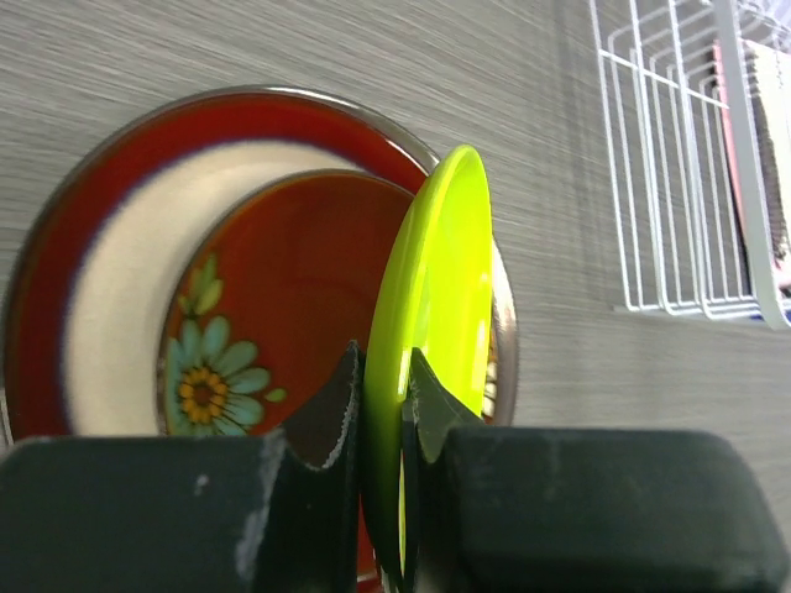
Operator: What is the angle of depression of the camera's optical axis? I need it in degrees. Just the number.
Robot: 56
